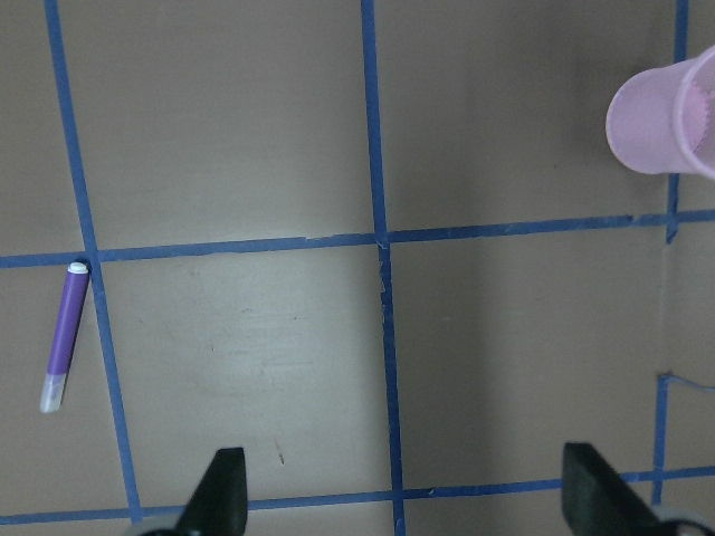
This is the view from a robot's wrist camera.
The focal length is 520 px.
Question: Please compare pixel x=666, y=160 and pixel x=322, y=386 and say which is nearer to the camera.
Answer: pixel x=666, y=160

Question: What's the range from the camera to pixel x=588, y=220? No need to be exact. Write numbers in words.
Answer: forty-three centimetres

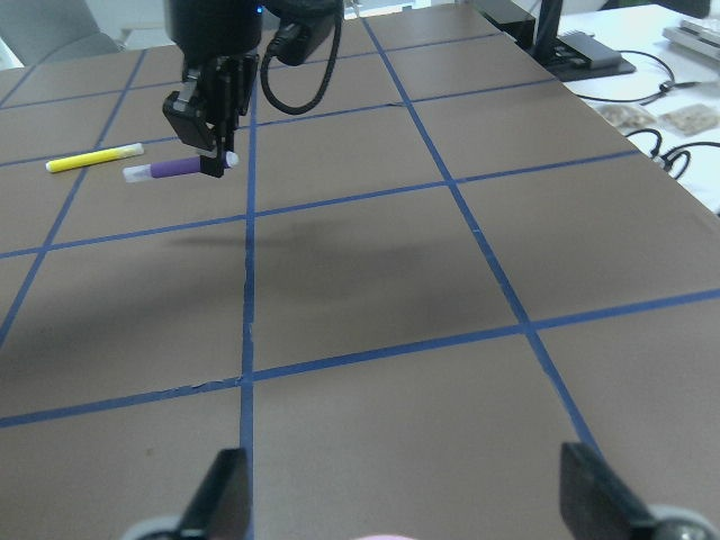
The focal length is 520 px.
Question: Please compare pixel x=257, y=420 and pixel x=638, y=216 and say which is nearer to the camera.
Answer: pixel x=257, y=420

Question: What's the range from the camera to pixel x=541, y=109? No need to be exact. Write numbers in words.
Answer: seventy-four centimetres

